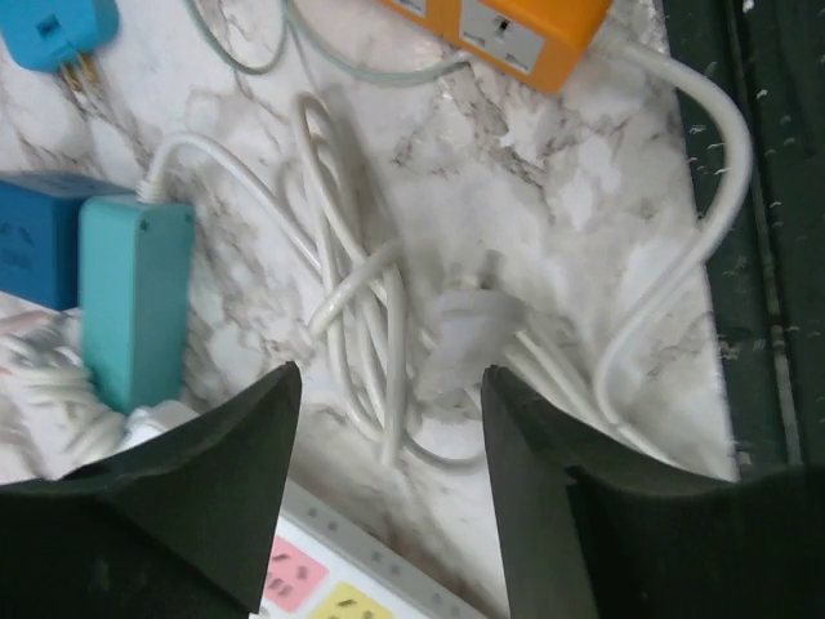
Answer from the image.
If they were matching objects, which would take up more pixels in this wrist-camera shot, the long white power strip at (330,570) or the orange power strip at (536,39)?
the orange power strip
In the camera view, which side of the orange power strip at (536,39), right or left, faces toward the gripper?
left
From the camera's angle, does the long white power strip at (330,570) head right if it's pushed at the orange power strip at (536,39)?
yes
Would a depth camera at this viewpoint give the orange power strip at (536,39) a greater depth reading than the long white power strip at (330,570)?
no
